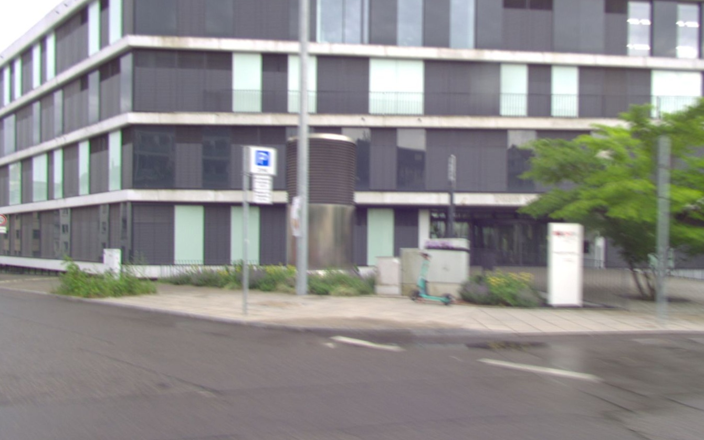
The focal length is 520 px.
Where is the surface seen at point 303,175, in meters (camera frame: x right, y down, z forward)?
(-1.72, -1.53, 18.90)

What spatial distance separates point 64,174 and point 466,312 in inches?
1137

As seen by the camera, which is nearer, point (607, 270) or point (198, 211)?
point (607, 270)

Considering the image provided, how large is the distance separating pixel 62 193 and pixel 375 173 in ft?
64.8

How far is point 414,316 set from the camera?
10.9 m

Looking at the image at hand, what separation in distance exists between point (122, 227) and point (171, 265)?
3.30 meters

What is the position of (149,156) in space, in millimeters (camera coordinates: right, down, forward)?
(-9768, -2967, 25816)

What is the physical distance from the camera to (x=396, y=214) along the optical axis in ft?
86.5

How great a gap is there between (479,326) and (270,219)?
57.4 feet

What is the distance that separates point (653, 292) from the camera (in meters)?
15.3

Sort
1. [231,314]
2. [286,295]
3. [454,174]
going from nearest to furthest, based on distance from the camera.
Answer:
[231,314] → [286,295] → [454,174]

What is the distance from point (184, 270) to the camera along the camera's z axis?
2538cm

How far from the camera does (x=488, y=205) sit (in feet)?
82.0

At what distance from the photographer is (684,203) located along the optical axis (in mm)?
12047

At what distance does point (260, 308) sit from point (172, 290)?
884cm

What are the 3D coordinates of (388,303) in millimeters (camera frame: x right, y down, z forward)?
(934, 2064, 13154)

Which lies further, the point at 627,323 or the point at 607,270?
the point at 607,270

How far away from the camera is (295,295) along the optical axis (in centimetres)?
1628

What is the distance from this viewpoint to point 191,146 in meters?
25.9

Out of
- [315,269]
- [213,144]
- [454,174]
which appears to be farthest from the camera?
[213,144]

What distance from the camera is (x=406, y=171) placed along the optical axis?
1004 inches

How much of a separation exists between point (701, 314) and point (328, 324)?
9.01 metres

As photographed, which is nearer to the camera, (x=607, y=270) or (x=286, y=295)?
(x=607, y=270)
